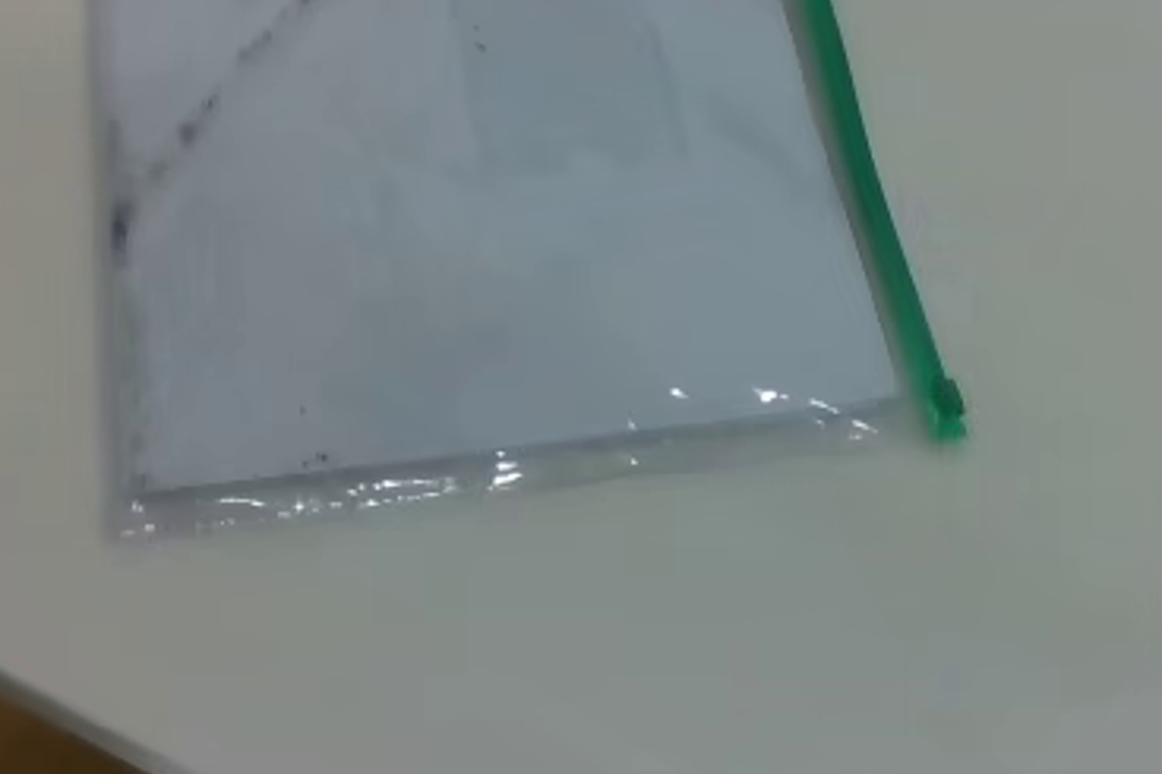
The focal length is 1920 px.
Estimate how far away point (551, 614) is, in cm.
51.0
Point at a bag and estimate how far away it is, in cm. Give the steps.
Location: (446, 140)
Edge pixels: (99, 138), (797, 42)
Size in pixels = √((797 − 99)² + (138 − 42)²) = 705 px
Actual size ≈ 21.9 cm
Distance from the camera = focal length × actual size / size in pixels = 1920 × 21.9 / 705 = 59.6 cm
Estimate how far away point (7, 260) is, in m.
0.556
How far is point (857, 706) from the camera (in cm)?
50.4
